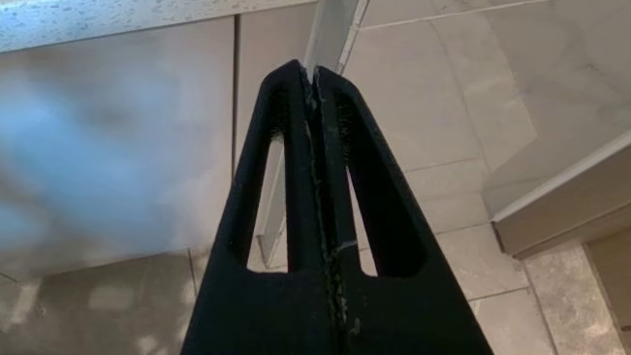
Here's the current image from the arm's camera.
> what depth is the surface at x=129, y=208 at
~65.6 centimeters
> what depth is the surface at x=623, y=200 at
~68.4 centimeters
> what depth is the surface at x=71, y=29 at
~28.7 centimeters
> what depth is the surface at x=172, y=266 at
~89.5 centimeters
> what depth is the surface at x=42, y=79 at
~35.7 centimeters
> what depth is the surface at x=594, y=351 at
~89.8 centimeters
